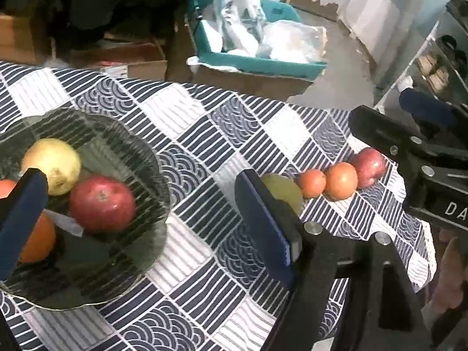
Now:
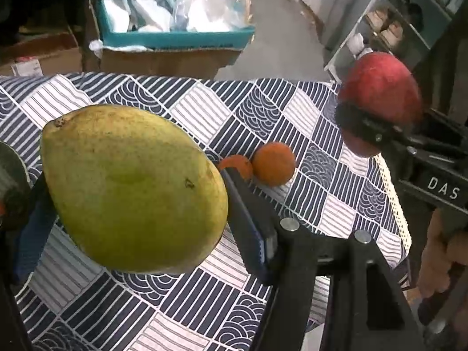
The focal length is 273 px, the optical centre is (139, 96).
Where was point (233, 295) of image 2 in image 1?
hidden
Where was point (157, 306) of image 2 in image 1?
[247, 290]
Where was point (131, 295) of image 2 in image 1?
[229, 279]
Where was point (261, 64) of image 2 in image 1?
[319, 96]
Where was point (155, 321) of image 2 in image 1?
[245, 303]
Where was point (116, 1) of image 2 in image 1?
[210, 22]
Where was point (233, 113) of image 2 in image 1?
[310, 135]
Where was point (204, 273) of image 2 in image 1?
hidden
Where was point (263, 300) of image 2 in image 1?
hidden
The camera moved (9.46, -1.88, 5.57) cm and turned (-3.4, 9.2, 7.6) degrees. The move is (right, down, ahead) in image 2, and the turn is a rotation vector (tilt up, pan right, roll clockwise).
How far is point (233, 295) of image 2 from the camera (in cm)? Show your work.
Match in image 1: hidden, so can't triangulate
Depth by eye ≈ 23.5 cm
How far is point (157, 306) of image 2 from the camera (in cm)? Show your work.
Match in image 1: (247, 290)
Lens distortion: too large to triangulate
Depth by eye ≈ 21.7 cm
